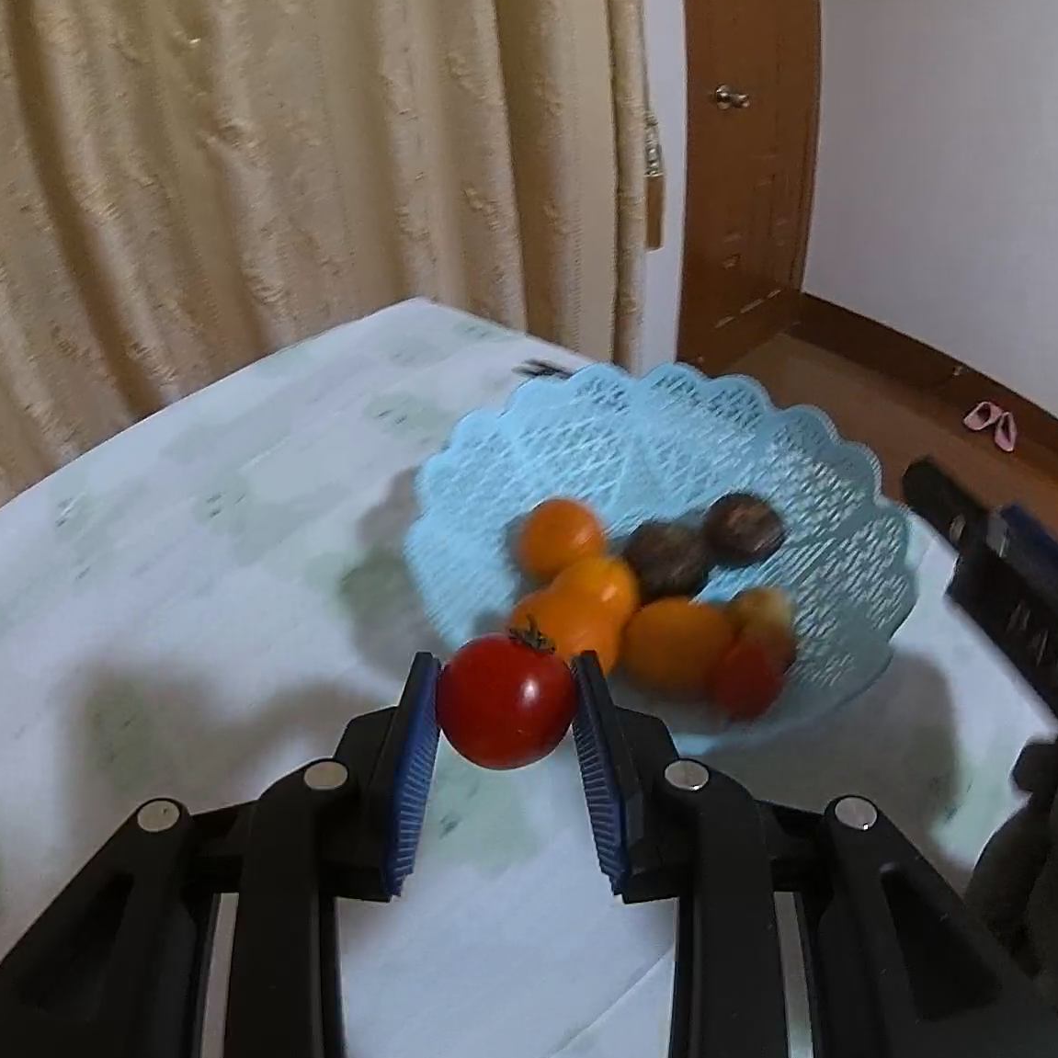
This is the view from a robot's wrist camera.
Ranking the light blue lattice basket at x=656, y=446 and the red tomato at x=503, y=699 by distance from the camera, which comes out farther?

light blue lattice basket

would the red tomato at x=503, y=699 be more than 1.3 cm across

Yes.

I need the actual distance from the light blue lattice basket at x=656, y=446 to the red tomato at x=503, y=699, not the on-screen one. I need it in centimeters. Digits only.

22.6

